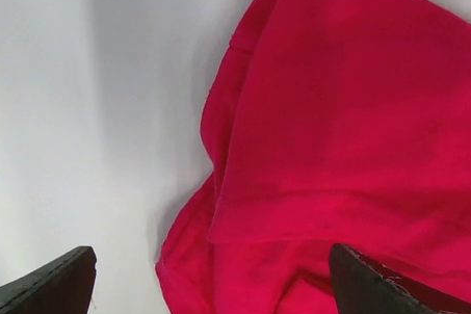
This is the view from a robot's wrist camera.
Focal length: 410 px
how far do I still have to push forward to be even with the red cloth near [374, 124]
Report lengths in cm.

4.5 cm

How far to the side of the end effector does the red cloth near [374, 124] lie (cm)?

right: 6.5 cm

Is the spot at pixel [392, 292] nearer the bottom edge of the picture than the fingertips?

yes

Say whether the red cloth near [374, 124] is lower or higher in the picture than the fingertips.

higher

